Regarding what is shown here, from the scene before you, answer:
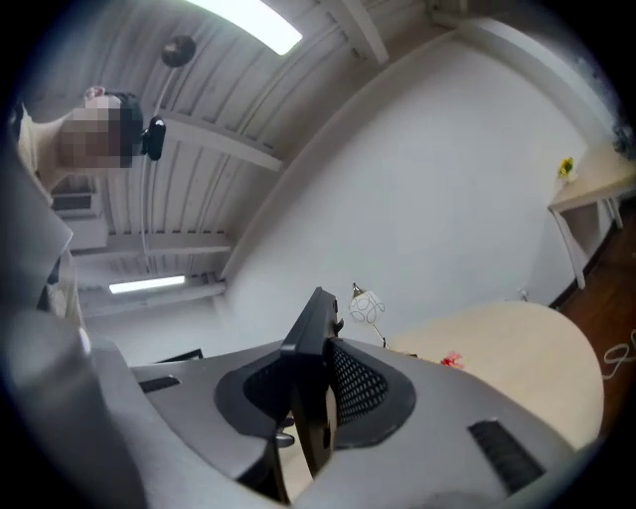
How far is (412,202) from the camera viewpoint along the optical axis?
1032 mm

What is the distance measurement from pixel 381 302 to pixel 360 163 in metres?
1.257

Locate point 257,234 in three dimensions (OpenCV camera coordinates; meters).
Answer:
(-0.873, -0.304, 2.037)

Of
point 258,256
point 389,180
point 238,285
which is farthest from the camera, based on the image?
point 238,285

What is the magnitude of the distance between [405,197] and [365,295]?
971 mm

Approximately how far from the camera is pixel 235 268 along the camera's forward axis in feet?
8.089

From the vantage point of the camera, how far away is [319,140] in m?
1.430

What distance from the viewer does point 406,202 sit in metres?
1.056

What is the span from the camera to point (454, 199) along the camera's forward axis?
85.7 centimetres

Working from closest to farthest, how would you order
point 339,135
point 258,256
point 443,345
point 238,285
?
point 443,345, point 339,135, point 258,256, point 238,285

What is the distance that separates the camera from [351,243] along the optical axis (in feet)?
4.375

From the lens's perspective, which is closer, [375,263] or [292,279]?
[375,263]

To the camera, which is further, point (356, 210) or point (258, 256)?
point (258, 256)

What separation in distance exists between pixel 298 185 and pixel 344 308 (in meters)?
1.414

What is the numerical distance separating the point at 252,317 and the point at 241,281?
63.0 centimetres

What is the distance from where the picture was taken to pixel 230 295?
8.840ft

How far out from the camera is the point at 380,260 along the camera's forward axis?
3.960ft

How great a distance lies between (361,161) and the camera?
4.011ft

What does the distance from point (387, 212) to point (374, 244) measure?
0.285 meters

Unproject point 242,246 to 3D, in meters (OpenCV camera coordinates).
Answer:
(-1.231, -0.153, 2.270)

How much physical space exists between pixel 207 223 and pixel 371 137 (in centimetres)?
243.2

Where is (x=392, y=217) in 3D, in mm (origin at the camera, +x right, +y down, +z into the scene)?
(589, -311, 1130)

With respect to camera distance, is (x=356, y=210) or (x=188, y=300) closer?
(x=356, y=210)
